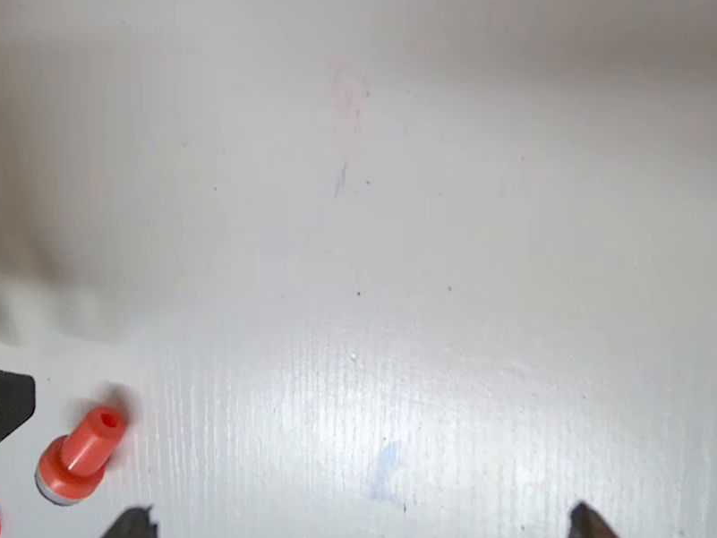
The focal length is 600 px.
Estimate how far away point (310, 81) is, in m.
0.203
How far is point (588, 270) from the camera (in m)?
0.177
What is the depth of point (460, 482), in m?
0.200
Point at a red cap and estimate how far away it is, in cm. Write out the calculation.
Location: (73, 459)
Edge pixels: (44, 495), (123, 415)
Size in the image = sqrt((123 - 44)^2 + (495 - 415)^2) = 112 px
Physical size ≈ 4.6 cm
Depth = focal length * physical size / size in the image = 600 * 4.6 / 112 = 24.6 cm
